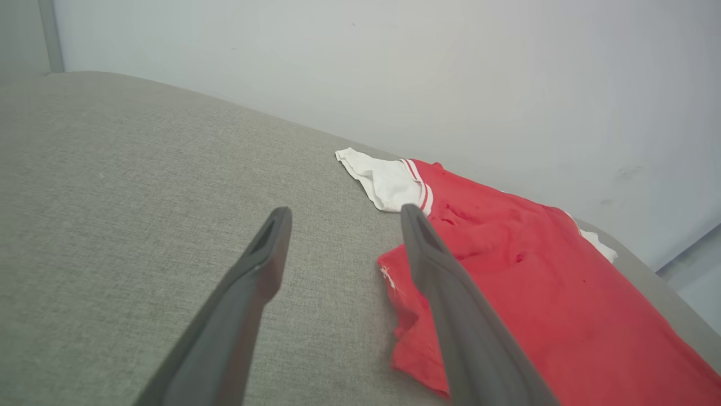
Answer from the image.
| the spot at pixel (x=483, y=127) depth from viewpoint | 632 mm |
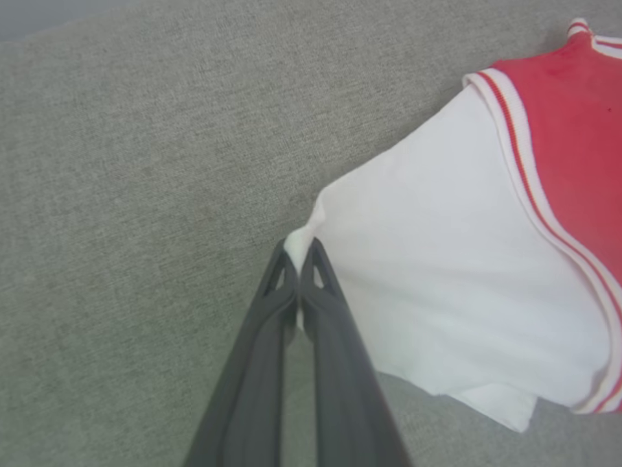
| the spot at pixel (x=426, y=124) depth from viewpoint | 147 mm |
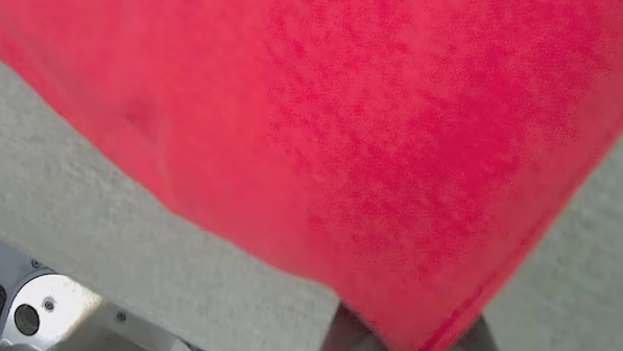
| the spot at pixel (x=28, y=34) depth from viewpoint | 141 mm |
